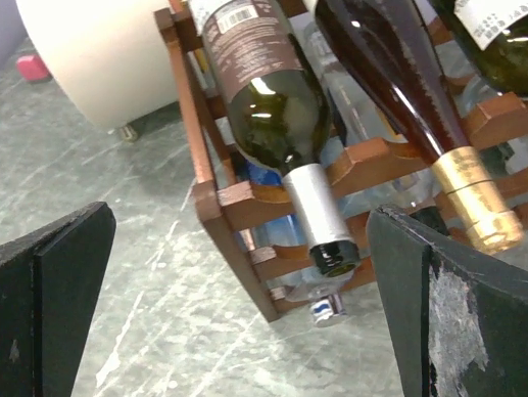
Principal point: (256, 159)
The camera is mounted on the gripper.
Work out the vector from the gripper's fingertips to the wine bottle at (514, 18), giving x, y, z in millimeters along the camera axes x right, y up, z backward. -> (180, 113, -147)
